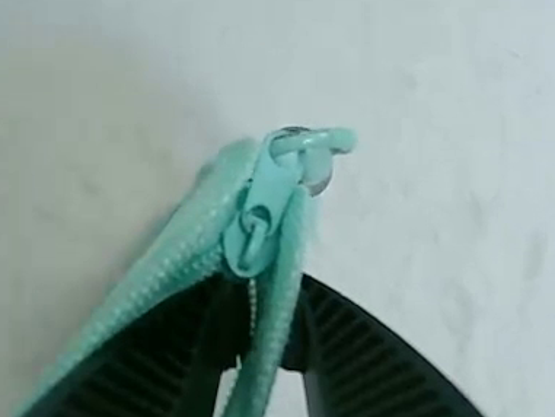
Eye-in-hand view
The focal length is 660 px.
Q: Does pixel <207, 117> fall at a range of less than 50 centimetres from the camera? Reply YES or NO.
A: YES
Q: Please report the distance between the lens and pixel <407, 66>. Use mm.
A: The camera is 301 millimetres from pixel <407, 66>.
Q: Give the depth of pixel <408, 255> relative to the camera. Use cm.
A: 30.1 centimetres.
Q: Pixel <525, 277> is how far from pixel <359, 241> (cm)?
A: I get 7.8 centimetres.
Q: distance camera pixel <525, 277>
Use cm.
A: It's roughly 30.0 centimetres from the lens.
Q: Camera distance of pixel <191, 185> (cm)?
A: Somewhere near 29.9 centimetres.
